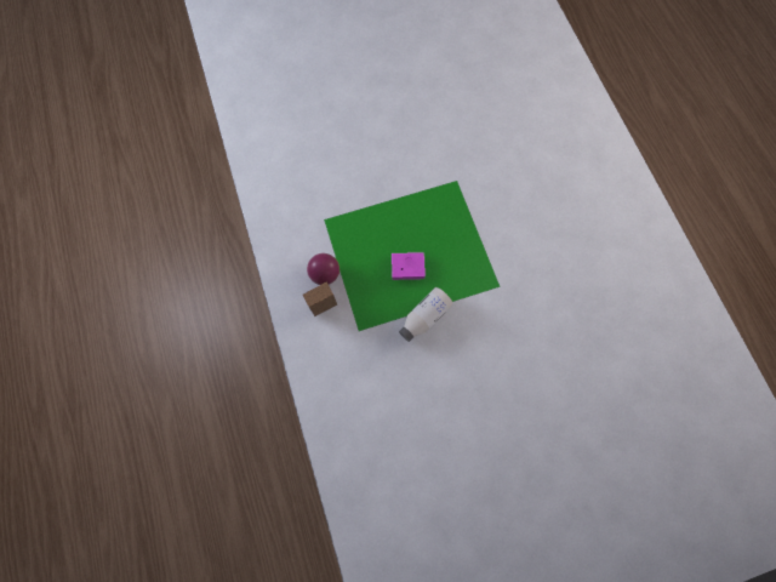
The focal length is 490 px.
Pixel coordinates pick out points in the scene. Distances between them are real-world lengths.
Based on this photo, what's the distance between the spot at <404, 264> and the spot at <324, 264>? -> 17 cm.
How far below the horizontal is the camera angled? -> 74°.
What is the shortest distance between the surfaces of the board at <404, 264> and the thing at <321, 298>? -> 13 cm.
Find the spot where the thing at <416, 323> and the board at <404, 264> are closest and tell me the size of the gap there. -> 3 cm.
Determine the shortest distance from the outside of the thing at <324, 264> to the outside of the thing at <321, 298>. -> 1 cm.
